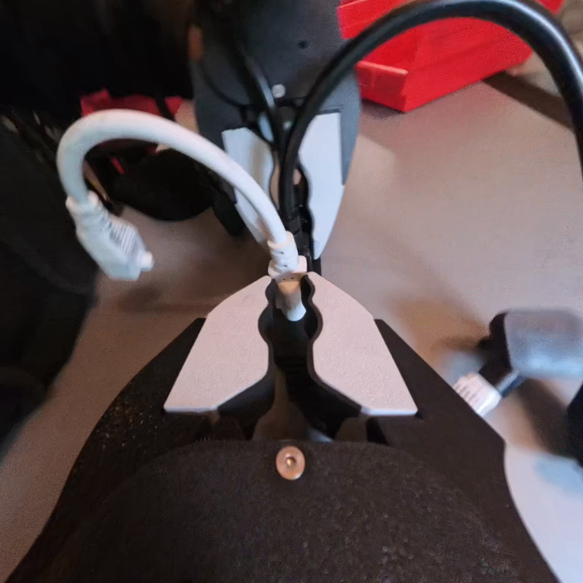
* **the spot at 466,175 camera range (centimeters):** 26.4
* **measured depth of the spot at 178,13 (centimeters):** 18.2
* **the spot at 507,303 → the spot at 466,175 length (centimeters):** 16.6
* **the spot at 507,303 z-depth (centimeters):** 17.3
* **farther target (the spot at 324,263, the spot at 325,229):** spot at 324,263
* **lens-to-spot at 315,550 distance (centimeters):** 3.9
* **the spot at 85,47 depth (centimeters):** 22.8
